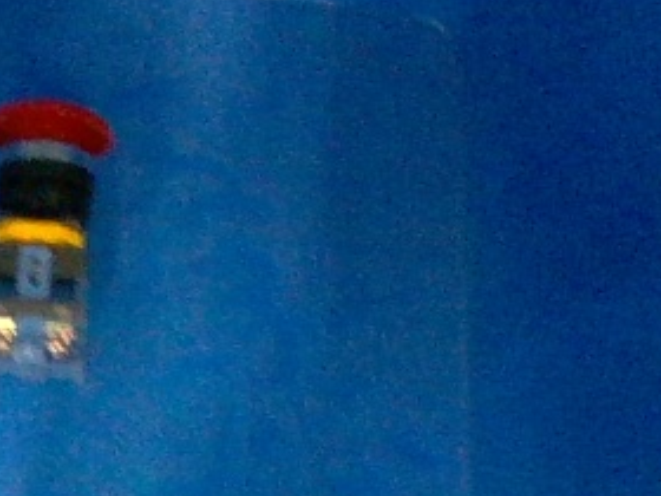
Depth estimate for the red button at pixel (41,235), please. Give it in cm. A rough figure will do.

28

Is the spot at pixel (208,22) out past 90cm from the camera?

No.

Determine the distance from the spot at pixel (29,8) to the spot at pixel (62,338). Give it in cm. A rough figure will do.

13

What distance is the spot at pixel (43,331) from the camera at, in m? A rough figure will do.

0.27

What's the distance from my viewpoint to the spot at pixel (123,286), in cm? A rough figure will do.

30

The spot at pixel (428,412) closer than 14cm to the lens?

No.

